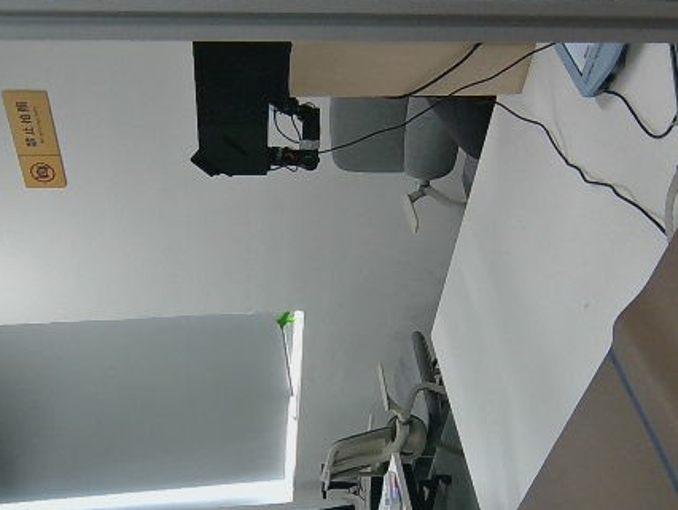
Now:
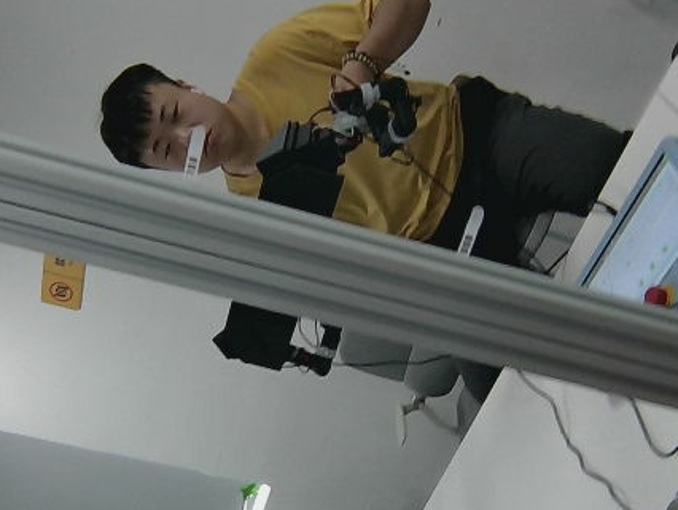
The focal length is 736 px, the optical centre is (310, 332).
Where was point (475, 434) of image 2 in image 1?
[478, 188]
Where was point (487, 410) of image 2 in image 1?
[485, 160]
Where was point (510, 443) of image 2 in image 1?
[512, 184]
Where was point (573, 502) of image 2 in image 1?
[582, 216]
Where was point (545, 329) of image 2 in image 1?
out of view
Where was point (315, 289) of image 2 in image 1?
[230, 0]
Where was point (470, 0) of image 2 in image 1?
out of view
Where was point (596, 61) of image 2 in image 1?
out of view
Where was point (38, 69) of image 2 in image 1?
out of view
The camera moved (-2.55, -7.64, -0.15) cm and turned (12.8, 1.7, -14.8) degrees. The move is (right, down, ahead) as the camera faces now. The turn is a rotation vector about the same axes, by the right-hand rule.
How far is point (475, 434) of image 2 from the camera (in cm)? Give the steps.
Match in image 1: (478, 188)
Lens distortion: small
Corrected for the turn = (478, 188) rotated by (-12.8, -1.7, 14.8) degrees = (463, 397)
Disparity in y = 397 − 434 = -37 px
Pixels from centre = 397 − 332 = 65 px
Depth = (focal length × move down − pixels from centre × move ahead) / disparity = (736 × (-7.64) − 65 × (-0.15)) / (-37) = (-5623.04 − (-9.75)) / (-37) = -5613.29 / (-37) = 151.7 cm
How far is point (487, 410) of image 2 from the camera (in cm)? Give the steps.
Match in image 1: (485, 160)
Lens distortion: small
Corrected for the turn = (485, 160) rotated by (-12.8, -1.7, 14.8) degrees = (475, 372)
Disparity in y = 372 − 410 = -38 px
Pixels from centre = 372 − 332 = 40 px
Depth = (focal length × move down − pixels from centre × move ahead) / disparity = (736 × (-7.64) − 40 × (-0.15)) / (-38) = (-5623.04 − (-6)) / (-38) = -5617.04 / (-38) = 147.8 cm
